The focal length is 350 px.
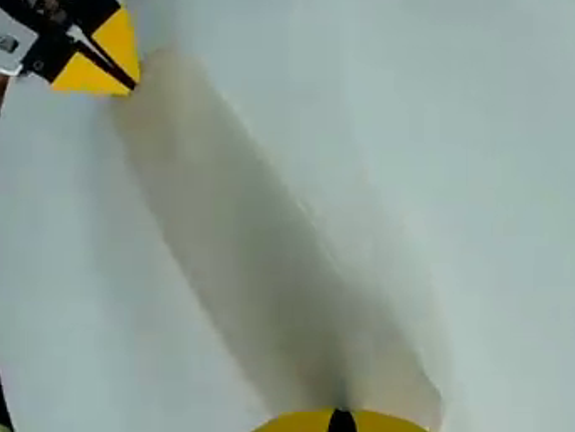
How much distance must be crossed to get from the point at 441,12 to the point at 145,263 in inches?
9.47

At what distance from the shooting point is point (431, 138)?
16.6 cm

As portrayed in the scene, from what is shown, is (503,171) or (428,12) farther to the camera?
(428,12)

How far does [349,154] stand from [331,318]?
0.080 meters

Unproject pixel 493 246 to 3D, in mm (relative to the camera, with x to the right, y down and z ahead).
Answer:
(95, 13, 143)

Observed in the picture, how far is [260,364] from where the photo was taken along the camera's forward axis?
0.153m

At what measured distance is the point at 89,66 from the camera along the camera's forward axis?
151mm

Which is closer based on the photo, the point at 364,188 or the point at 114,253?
the point at 364,188

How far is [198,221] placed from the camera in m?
0.182

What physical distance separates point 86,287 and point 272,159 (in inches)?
5.37

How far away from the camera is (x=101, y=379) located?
0.171 meters

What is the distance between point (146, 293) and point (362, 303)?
0.373ft

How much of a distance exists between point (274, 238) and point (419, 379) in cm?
9.4

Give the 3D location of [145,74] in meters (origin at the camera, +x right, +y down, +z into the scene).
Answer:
(-0.107, -0.104, 0.231)

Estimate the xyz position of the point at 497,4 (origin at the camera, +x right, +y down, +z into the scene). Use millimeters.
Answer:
(140, -158, 187)

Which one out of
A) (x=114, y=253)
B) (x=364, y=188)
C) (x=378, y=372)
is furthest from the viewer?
(x=114, y=253)

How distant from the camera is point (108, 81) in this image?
0.552ft

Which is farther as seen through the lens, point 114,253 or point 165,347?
point 114,253

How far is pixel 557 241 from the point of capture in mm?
136

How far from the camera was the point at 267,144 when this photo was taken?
18.6 cm

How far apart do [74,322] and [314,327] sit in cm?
15.2

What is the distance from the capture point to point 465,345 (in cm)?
13.3

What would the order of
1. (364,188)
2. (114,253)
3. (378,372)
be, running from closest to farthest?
(378,372) < (364,188) < (114,253)
